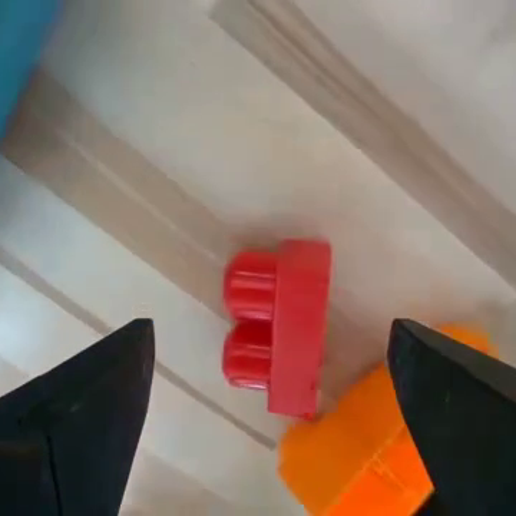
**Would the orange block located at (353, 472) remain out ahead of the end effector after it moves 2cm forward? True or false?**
true

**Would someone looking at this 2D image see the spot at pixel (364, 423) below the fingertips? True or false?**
true

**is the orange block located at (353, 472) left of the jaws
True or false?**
false

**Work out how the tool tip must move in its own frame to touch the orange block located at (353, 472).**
right: 3.5cm; down: 7.8cm; forward: 3.6cm

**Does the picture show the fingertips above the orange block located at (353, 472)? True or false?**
true

